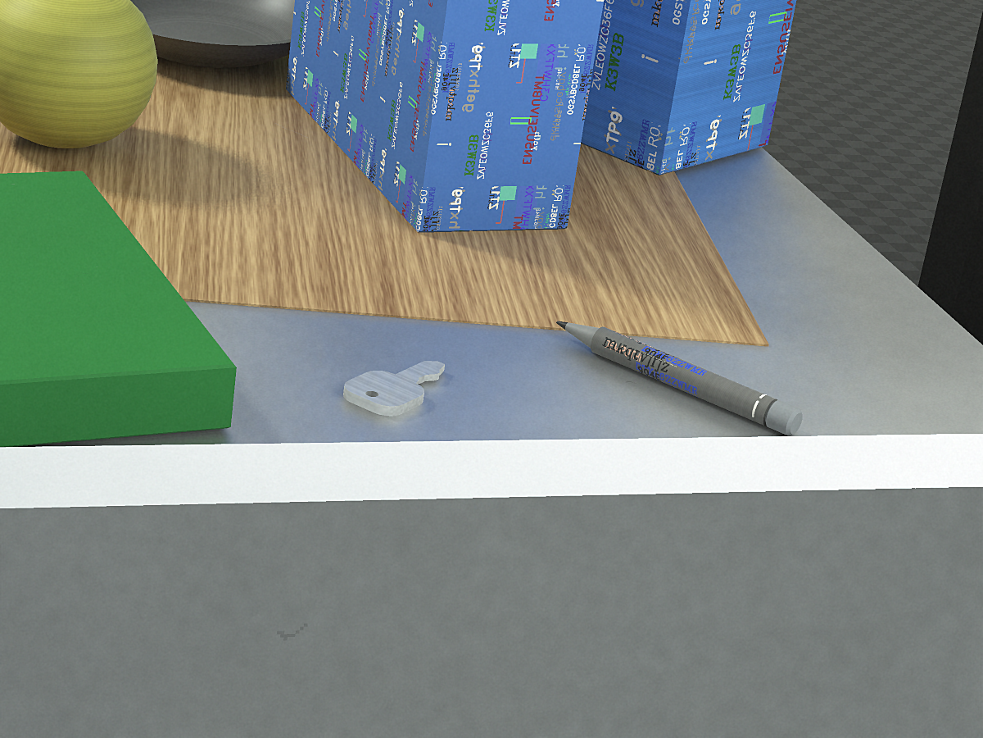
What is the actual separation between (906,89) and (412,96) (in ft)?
9.975

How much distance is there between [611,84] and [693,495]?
0.531 meters

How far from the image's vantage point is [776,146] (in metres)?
3.339

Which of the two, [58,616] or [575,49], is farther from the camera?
[575,49]

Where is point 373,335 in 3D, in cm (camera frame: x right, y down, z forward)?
(-3.8, -1.1, 70.5)

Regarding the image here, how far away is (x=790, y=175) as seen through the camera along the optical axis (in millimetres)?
907

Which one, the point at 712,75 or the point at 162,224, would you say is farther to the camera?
the point at 712,75

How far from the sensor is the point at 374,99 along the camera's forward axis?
0.821 meters

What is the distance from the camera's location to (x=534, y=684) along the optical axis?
381 mm

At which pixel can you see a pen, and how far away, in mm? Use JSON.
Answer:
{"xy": [689, 377], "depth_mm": 693}

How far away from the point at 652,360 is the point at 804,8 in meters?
3.522

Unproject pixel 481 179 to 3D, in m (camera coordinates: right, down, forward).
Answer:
(-0.004, -0.068, 0.790)

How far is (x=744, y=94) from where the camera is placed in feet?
2.974

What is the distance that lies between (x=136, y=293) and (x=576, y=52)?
0.205 m

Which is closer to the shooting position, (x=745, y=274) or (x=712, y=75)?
(x=745, y=274)

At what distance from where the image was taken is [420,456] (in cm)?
37.2

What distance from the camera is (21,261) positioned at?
66.7 centimetres

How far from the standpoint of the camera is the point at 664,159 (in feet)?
2.887
